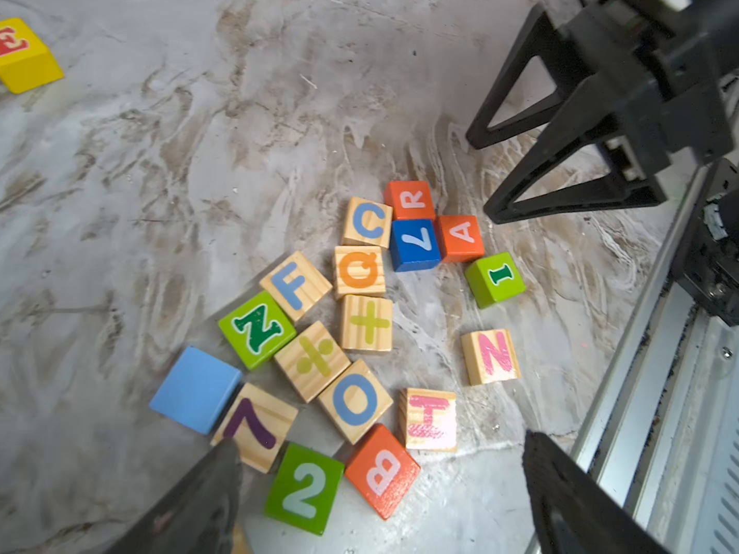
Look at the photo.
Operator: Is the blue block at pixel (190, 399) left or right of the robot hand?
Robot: left
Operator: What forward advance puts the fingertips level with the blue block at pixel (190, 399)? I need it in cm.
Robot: 5.6
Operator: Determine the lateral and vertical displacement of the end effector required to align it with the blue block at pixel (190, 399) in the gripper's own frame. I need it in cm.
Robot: left by 9.2 and down by 4.3
